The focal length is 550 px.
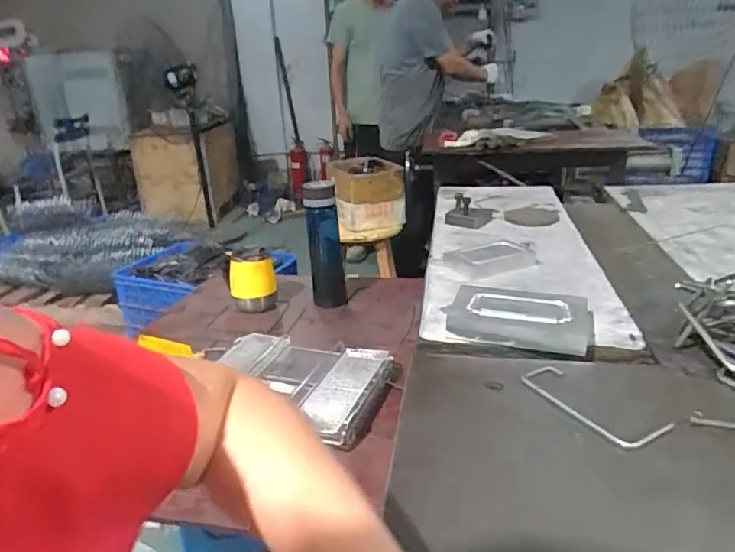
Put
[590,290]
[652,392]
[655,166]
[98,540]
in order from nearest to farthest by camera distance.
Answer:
[98,540] → [652,392] → [590,290] → [655,166]

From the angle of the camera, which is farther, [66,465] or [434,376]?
[434,376]

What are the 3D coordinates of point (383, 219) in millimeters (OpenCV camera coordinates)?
(53, -185, 1799)

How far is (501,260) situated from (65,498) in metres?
0.630

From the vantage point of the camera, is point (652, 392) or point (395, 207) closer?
point (652, 392)

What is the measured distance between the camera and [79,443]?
0.256 metres

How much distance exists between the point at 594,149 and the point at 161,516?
1.664 metres

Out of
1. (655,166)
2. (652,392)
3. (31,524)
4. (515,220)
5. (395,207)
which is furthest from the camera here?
(655,166)

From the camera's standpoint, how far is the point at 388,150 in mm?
2666

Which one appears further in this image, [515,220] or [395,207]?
[395,207]

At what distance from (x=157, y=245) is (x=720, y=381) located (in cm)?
266.8

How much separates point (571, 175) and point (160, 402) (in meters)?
1.989

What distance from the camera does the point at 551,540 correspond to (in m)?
0.342

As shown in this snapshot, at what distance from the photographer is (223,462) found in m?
0.340

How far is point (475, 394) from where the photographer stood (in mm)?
518

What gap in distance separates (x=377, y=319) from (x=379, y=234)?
68.8 cm

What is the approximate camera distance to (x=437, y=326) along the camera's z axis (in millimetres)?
620

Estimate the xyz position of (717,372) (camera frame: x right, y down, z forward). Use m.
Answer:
(0.324, 0.089, 0.513)

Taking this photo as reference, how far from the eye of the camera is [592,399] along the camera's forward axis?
0.496m

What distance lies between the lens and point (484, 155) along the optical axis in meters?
1.733

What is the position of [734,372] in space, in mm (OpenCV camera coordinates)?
(333, 88, 503)

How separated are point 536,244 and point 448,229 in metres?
0.159

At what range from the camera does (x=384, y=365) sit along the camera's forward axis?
96.3 centimetres
